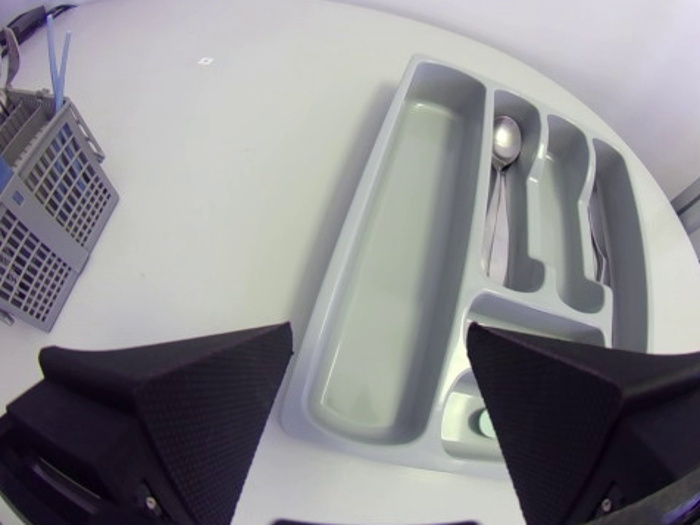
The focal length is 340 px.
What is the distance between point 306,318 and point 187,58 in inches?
15.13

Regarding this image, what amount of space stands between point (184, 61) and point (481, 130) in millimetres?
383

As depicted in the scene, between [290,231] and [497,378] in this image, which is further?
[290,231]

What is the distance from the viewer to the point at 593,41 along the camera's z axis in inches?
14.50

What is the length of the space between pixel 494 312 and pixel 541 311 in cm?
3.5

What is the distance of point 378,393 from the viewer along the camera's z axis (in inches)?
8.46

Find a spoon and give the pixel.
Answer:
(505, 137)

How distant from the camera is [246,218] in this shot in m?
0.261

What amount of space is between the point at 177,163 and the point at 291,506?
0.297m

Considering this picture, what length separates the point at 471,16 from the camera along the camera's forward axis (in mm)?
431

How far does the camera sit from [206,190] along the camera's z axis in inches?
10.55

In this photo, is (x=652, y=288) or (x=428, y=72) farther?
(x=428, y=72)

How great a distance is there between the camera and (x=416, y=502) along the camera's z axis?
0.184 meters

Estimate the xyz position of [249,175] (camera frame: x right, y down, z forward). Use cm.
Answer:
(-9.0, -7.5, 27.8)

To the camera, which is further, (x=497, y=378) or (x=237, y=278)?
(x=237, y=278)

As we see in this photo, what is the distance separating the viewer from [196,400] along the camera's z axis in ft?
0.182

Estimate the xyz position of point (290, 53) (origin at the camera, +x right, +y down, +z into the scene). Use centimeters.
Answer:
(-8.3, -26.7, 36.7)

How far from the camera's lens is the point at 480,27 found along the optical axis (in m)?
0.443

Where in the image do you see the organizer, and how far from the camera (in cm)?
[397, 262], 25.7 cm
